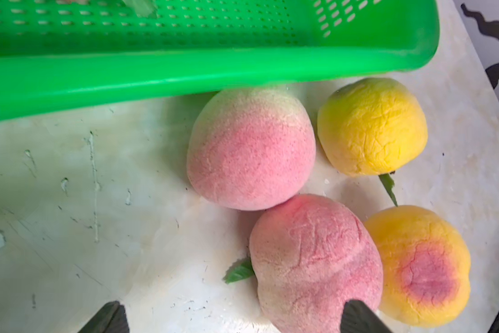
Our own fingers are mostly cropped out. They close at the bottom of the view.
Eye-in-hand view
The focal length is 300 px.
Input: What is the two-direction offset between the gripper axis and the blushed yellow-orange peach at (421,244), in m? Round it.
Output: right 0.13; down 0.05
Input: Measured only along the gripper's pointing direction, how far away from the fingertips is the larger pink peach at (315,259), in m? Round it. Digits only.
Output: 0.05
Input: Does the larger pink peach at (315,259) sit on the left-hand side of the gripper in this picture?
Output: No
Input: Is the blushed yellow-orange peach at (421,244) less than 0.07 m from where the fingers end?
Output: No
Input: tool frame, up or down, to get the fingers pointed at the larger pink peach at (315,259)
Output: down
